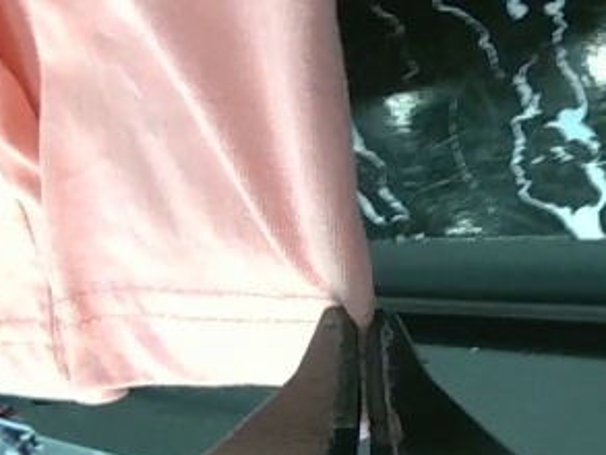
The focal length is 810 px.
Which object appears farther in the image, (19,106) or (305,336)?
(19,106)

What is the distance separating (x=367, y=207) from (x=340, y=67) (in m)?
0.088

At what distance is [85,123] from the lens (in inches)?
7.85

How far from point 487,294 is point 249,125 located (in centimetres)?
10.6

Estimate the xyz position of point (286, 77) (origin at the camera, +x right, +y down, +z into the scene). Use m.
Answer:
(-0.003, -0.029, 0.157)

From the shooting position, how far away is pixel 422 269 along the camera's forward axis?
0.245m

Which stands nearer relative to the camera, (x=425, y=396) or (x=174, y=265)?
(x=425, y=396)

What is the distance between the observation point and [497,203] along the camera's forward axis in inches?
8.29

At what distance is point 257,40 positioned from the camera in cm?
16.3

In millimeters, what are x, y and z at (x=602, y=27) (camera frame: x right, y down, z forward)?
(62, -42, 163)

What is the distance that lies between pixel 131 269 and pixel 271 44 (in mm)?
71

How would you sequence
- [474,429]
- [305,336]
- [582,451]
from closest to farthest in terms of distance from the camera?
[474,429] < [305,336] < [582,451]

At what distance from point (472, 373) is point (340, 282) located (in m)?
0.120

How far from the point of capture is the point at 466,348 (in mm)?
255

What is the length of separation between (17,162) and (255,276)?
0.249 ft

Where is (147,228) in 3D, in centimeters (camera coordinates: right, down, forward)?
(-3.6, 0.0, 19.4)

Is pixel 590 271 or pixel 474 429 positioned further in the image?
pixel 590 271

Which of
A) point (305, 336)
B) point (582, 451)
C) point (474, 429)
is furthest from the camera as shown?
point (582, 451)

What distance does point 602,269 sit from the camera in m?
0.208

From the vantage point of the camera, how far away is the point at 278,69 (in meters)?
0.158

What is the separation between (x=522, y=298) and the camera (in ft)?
0.761

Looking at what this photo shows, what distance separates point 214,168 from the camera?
17.8 centimetres
